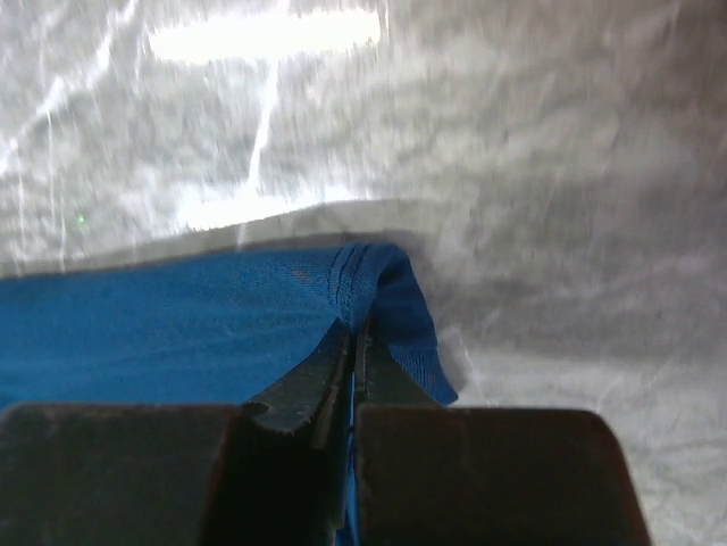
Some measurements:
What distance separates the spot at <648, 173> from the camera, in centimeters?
12.2 cm.
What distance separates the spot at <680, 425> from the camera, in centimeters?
15.2 cm.
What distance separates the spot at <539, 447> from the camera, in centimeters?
3.2 cm.
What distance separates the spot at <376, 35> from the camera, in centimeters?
12.3 cm.
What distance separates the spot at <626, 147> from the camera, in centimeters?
12.0 cm.
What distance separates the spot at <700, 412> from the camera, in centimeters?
14.8 cm.
